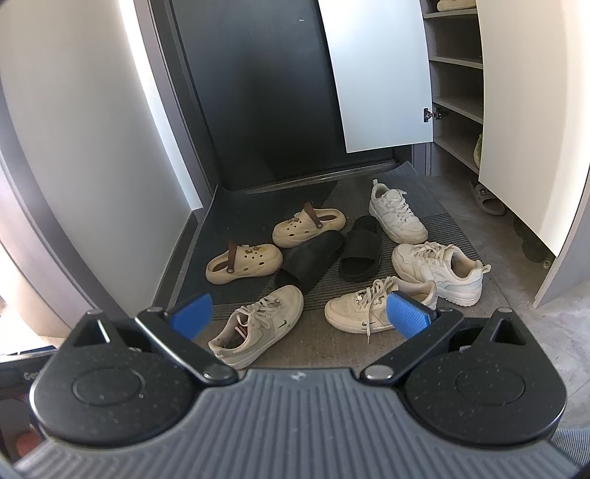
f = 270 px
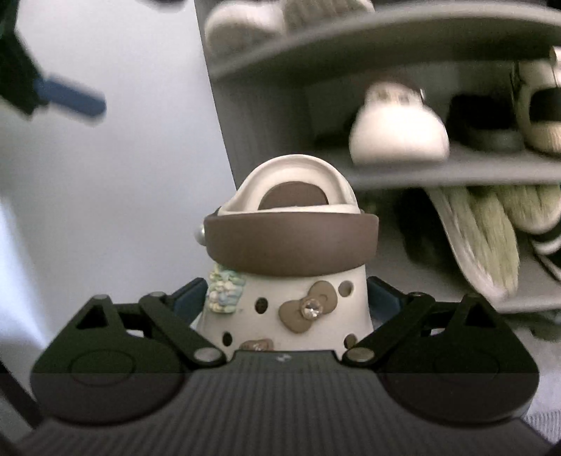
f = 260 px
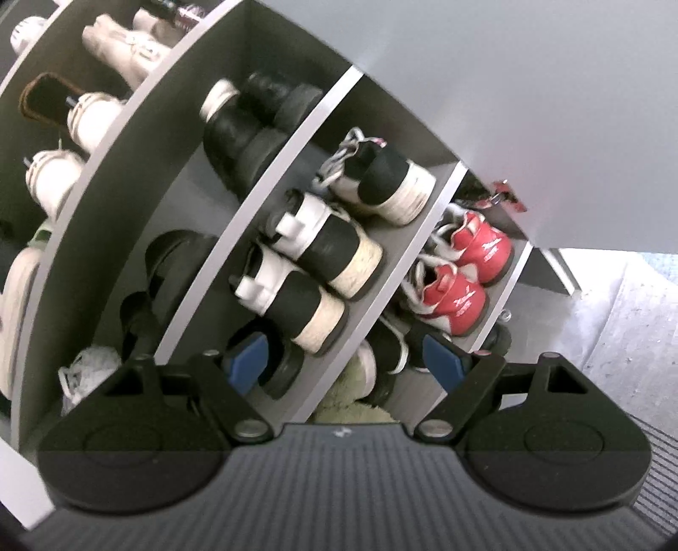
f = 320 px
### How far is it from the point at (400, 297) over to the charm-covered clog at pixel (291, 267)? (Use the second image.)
about 4.9 centimeters

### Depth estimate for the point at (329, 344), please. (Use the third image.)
about 36.5 centimeters

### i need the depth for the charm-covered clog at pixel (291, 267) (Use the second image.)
about 9.0 centimeters

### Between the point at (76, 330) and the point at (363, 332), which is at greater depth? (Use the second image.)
the point at (363, 332)

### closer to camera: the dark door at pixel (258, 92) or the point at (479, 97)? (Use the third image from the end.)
the point at (479, 97)

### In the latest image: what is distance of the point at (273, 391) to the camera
about 38.2 centimeters

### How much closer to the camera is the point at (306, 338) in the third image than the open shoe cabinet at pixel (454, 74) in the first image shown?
49.8 centimeters

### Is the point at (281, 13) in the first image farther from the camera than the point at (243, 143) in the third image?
yes

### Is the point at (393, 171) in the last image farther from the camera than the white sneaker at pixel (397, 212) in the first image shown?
no

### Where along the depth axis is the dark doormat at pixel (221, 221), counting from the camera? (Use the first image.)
about 116.4 centimeters

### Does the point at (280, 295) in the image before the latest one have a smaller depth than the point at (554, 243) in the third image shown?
yes

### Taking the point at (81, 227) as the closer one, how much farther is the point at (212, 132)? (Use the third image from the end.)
about 66.8 centimeters

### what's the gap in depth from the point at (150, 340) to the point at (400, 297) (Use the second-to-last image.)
about 3.8 centimeters

